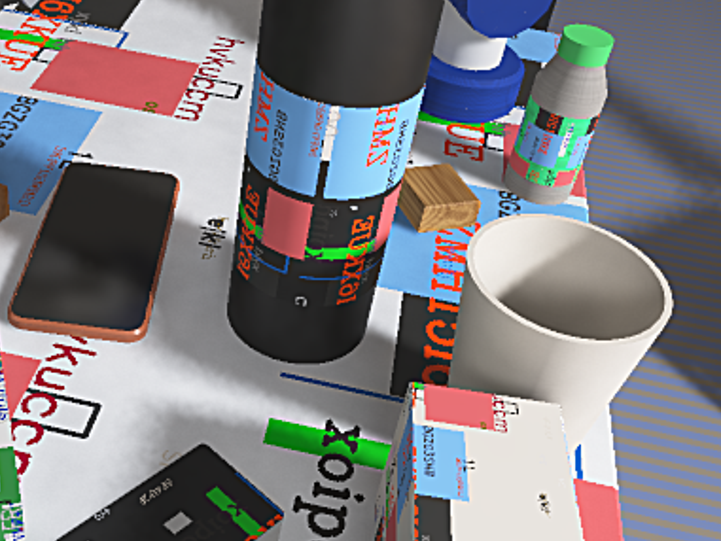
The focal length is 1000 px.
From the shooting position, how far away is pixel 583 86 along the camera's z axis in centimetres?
61.4

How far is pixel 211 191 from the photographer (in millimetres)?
613

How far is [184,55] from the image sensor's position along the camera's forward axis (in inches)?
29.28

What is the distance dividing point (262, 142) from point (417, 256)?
179mm

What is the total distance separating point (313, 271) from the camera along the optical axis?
47.0 cm

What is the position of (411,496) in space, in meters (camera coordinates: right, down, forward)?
(0.018, 0.081, 0.358)

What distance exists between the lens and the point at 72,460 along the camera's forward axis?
1.425ft

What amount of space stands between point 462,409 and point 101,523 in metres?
0.159

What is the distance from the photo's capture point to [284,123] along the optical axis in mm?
428

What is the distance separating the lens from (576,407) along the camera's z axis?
1.404ft

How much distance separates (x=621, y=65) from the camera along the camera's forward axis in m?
2.767

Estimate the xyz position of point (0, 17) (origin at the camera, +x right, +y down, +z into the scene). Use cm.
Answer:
(-27.6, -19.5, 74.4)
